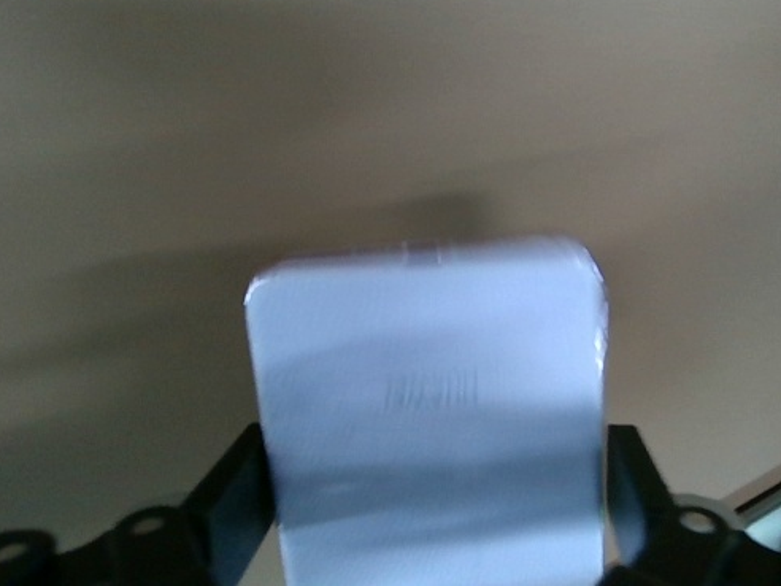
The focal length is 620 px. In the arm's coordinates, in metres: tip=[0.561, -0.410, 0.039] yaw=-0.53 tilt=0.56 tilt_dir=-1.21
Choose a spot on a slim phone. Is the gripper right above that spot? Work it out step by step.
Slim phone: pixel (430, 378)
Spot straight below the gripper: (444, 444)
Gap right in the picture ≈ -0.010 m
Gap up in the picture ≈ 0.041 m
Picture right, in the arm's axes = (cos(yaw), sin(yaw)) = (cos(-0.53), sin(-0.53)) = (0.863, -0.506)
Picture up, in the arm's axes = (-sin(yaw), cos(yaw)) = (0.506, 0.863)
Move = gap right · picture right + gap up · picture up = -0.010 · (0.863, -0.506) + 0.041 · (0.506, 0.863) = (0.012, 0.040) m
Goal = tip + move = (0.561, -0.410) + (0.012, 0.040) = (0.573, -0.370) m
Length of the move = √(0.012² + 0.040²) = 0.042 m
Lined up (within 0.02 m)? 0.042 ≥ 0.02, so no
